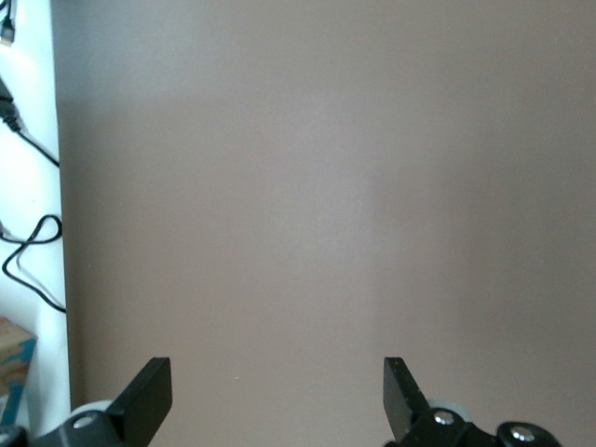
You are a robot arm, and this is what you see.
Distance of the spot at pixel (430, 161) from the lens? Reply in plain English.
The camera is 41.2 centimeters from the spot at pixel (430, 161).
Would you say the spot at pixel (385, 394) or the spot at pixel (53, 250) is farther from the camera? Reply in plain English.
The spot at pixel (53, 250), I'd say.
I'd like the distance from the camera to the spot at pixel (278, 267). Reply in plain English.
That's 46.7 centimeters.
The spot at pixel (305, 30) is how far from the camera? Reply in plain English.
Estimated at 43.5 centimeters.
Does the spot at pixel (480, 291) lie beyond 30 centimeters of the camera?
Yes
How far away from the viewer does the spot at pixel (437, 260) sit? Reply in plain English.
42.0 centimeters.
